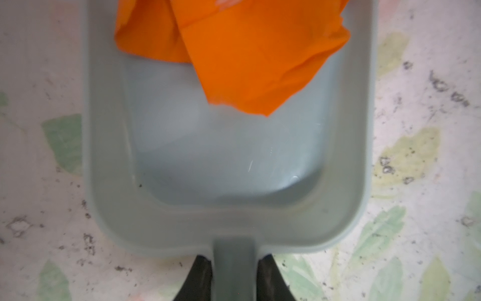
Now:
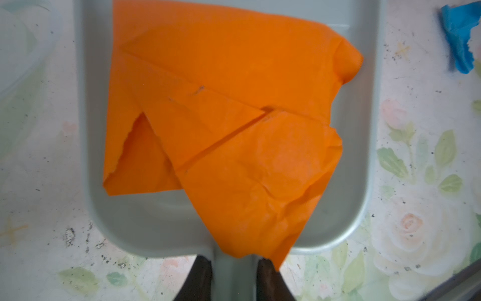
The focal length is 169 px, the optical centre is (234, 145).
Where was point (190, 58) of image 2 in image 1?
out of view
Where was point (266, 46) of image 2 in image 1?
out of view
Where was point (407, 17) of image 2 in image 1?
out of view
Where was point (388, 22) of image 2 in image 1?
out of view
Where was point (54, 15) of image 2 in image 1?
out of view
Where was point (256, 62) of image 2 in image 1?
out of view
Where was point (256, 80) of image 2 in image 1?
out of view
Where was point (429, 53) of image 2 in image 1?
out of view
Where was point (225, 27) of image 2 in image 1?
out of view
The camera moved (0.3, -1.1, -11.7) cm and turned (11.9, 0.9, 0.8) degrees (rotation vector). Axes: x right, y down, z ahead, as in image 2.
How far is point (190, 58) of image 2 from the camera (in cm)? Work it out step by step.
In image 1: out of view, so can't triangulate
Depth by eye ~ 6.8 cm
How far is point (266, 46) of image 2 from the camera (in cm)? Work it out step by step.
In image 1: out of view, so can't triangulate
Depth by eye ~ 7.0 cm
